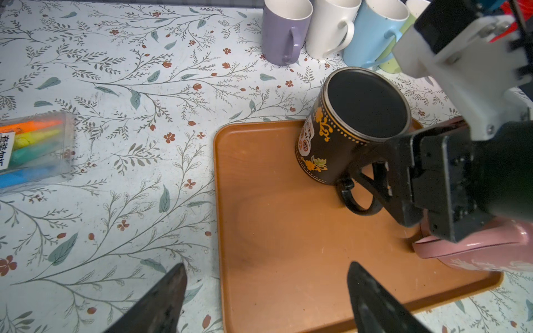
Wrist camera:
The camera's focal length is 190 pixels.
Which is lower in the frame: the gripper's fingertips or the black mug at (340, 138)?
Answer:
the gripper's fingertips
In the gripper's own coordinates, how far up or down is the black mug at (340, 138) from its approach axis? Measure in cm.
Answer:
2.3 cm up
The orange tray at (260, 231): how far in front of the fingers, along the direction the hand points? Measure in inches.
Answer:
4.7 in
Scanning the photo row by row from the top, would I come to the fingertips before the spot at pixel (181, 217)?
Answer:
no
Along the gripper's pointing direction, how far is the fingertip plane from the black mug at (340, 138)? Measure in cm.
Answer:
13.1 cm
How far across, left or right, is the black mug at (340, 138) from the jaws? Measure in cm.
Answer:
8.2 cm right
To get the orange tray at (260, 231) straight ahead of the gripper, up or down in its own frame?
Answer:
down
